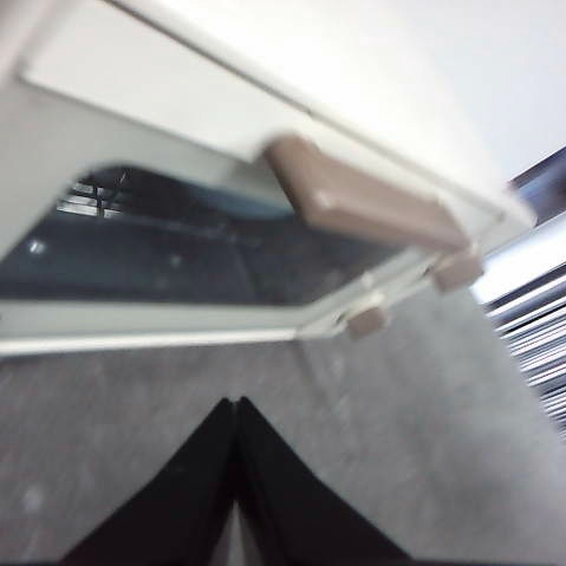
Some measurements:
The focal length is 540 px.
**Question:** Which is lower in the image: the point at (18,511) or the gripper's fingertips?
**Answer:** the point at (18,511)

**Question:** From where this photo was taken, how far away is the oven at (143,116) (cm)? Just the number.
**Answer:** 13.2

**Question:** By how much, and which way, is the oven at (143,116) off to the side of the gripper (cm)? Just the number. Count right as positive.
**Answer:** -2.4

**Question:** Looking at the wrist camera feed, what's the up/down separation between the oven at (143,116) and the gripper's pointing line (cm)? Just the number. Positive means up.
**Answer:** 6.3

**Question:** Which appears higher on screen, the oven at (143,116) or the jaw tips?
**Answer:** the oven at (143,116)

